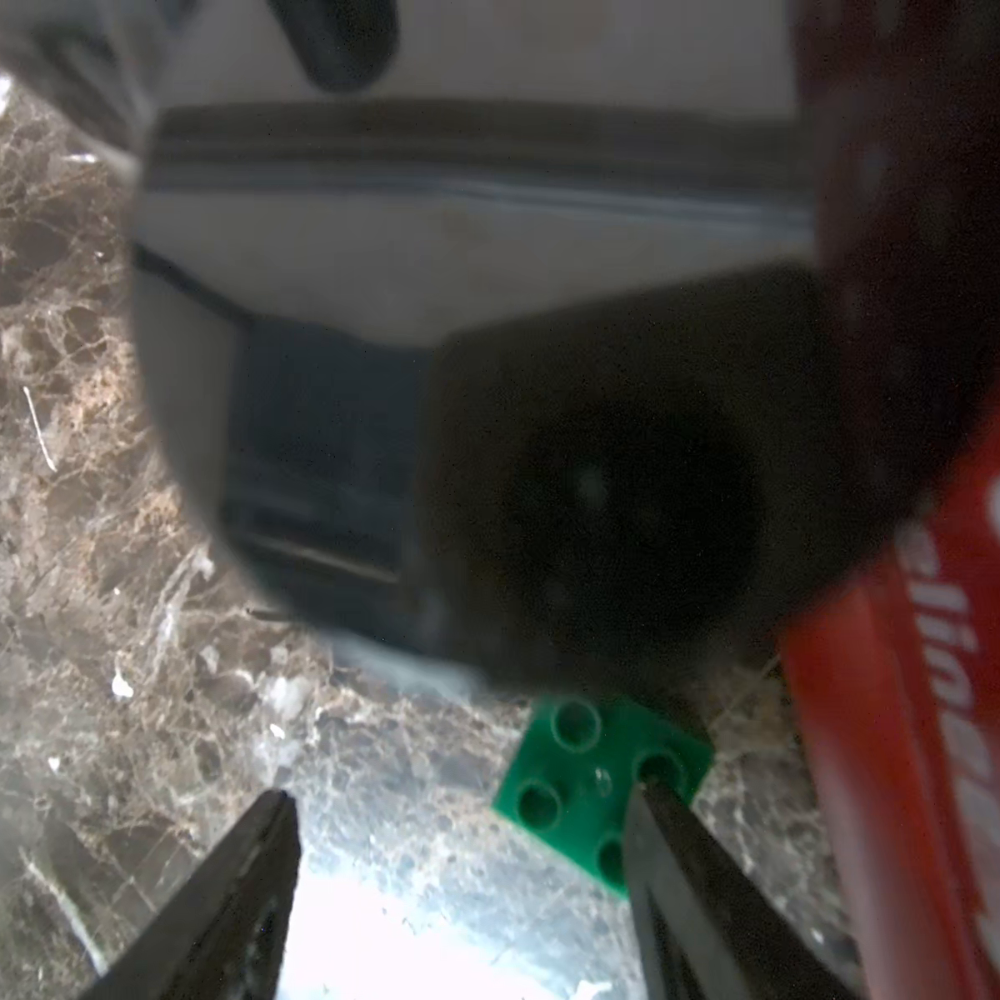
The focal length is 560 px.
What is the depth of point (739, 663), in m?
0.118
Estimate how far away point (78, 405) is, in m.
0.167
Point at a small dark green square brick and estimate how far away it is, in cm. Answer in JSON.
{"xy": [592, 747], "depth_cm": 10.5}
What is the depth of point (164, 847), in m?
0.151
